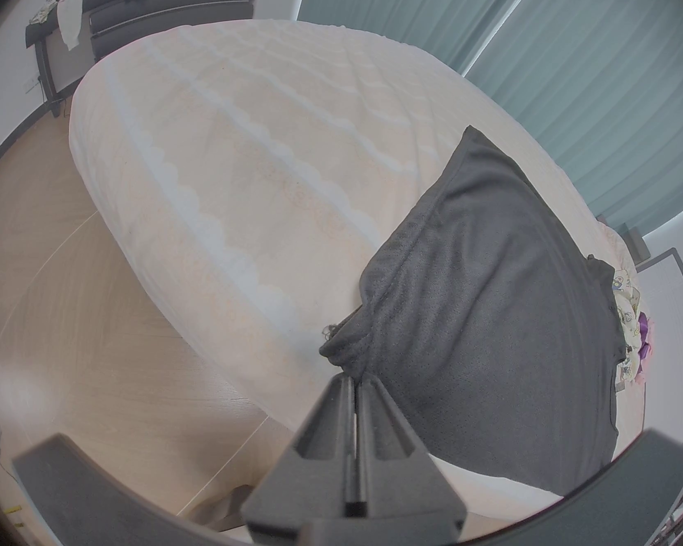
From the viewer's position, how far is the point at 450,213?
0.529 ft

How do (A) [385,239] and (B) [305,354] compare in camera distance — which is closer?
(B) [305,354]

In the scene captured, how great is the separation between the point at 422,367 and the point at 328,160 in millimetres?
156

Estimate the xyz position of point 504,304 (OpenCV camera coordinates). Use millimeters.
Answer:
(131, 26, 144)

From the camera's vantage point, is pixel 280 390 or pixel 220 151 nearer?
pixel 280 390

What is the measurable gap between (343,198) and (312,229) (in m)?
0.04

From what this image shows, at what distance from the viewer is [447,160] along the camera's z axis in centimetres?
21.2

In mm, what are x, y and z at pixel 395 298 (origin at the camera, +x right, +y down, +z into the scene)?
(29, 14, 115)

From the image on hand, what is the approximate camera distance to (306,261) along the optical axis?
0.380ft

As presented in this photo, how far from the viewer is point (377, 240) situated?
0.14 metres

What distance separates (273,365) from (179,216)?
9.8 centimetres

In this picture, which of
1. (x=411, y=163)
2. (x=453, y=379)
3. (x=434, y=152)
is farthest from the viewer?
(x=434, y=152)

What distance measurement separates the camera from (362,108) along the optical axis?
0.665ft

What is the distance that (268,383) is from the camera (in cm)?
9.4

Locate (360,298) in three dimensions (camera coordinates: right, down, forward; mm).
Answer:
(10, 14, 117)

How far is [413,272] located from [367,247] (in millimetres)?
32

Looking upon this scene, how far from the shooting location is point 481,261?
0.485 feet

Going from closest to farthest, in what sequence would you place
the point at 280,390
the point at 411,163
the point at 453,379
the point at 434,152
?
the point at 280,390 → the point at 453,379 → the point at 411,163 → the point at 434,152

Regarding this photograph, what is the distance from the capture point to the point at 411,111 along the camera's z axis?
0.800 ft

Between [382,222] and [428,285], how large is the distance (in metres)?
0.05

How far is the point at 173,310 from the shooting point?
104 millimetres

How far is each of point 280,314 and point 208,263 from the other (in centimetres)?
4.6

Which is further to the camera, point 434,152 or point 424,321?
point 434,152
